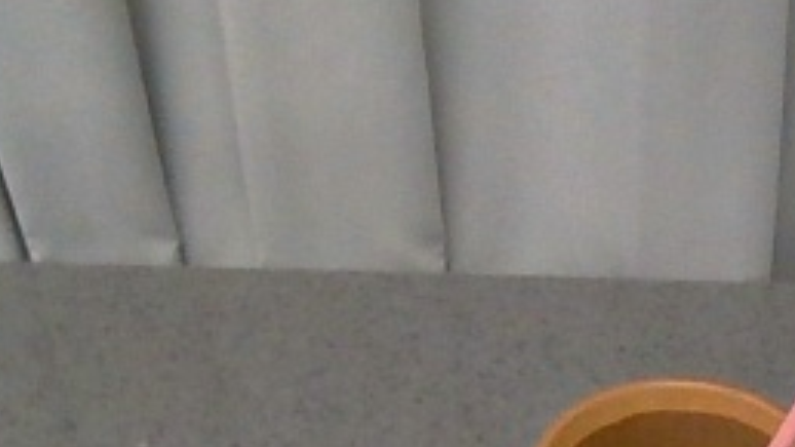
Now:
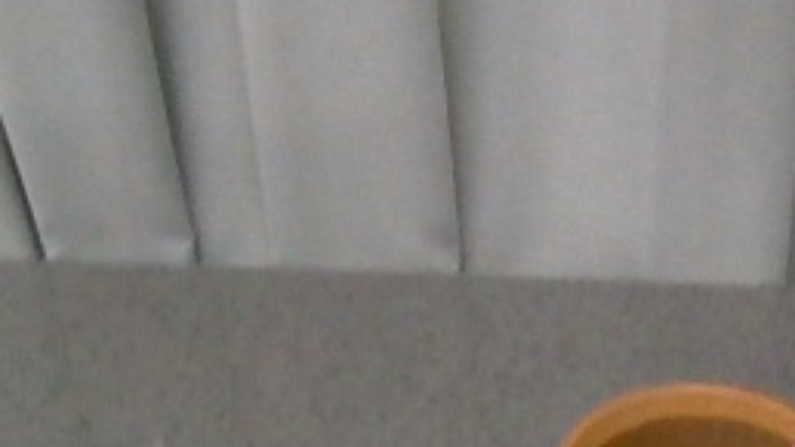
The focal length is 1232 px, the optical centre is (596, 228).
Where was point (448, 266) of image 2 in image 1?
[432, 265]
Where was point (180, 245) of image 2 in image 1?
[165, 246]
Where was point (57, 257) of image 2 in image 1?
[41, 259]
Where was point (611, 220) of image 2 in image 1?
[596, 218]
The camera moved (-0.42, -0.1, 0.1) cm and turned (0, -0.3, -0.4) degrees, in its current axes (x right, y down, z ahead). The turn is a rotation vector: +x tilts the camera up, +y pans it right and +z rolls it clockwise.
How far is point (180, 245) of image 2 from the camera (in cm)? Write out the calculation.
Match in image 1: (165, 246)
Lens distortion: small
Without the rotation = (165, 246) rotated by (0, 0.3, 0.4) degrees = (172, 243)
Shift in x = 172 - 180 = -8 px, too small to triangulate
Estimated depth ≈ 64.7 cm
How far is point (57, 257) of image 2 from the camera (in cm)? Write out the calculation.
Match in image 1: (41, 259)
Lens distortion: small
Without the rotation = (41, 259) rotated by (0, 0.3, 0.4) degrees = (49, 255)
Shift in x = 49 - 57 = -8 px, too small to triangulate
Estimated depth ≈ 64.8 cm
